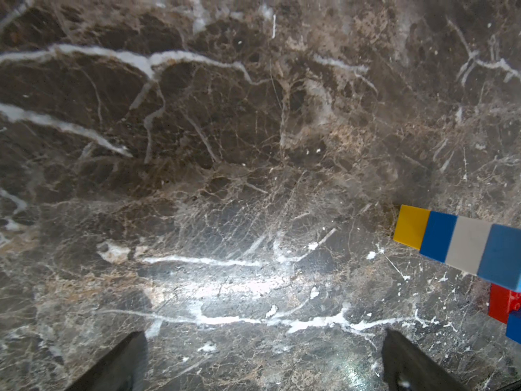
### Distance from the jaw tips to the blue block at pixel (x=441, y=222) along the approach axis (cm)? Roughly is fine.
about 8 cm

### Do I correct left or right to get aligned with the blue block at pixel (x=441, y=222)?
right

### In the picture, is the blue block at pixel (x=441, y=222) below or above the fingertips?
above

